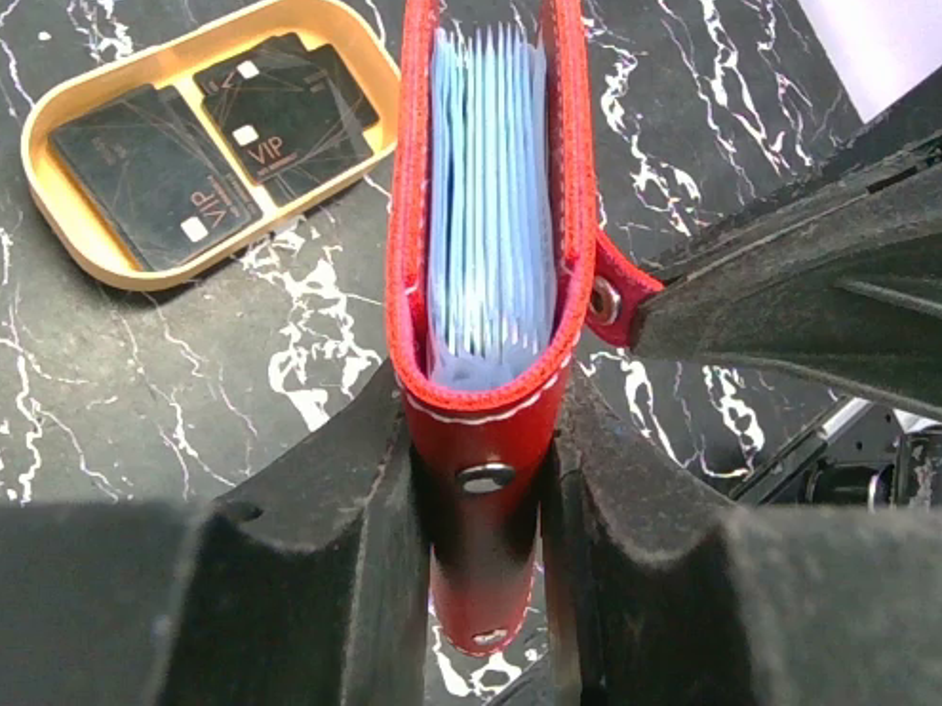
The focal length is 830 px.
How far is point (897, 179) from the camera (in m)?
0.134
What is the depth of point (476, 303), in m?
0.091
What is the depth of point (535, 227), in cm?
9.8
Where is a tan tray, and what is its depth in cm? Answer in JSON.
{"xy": [311, 16], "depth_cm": 46.3}
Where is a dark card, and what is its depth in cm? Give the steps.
Pixel: (137, 149)
Opposite edges: (108, 106), (204, 250)
Size in pixels = √((204 - 108)² + (250 - 106)²) = 173 px
True size ≈ 8.4 cm
Distance = focal length × true size / size in pixels = 830 × 8.4 / 173 = 40.3 cm
